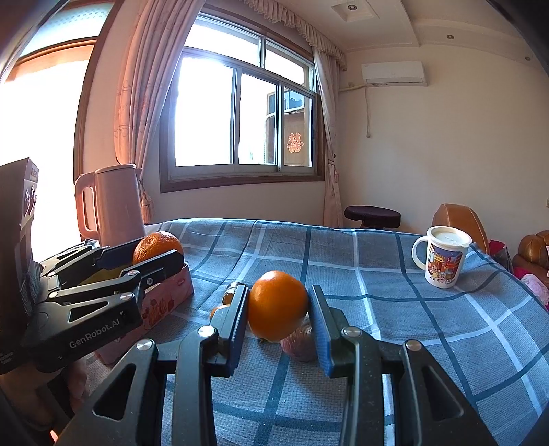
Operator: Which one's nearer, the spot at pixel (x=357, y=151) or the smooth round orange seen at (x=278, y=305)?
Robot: the smooth round orange seen at (x=278, y=305)
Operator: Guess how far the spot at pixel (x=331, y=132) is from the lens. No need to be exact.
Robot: 215 cm
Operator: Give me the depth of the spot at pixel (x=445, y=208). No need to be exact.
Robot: 106 cm
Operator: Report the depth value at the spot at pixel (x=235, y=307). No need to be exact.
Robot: 9 cm
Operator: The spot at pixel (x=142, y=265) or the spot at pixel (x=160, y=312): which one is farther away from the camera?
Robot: the spot at pixel (x=160, y=312)
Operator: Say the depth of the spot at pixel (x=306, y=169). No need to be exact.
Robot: 222 cm
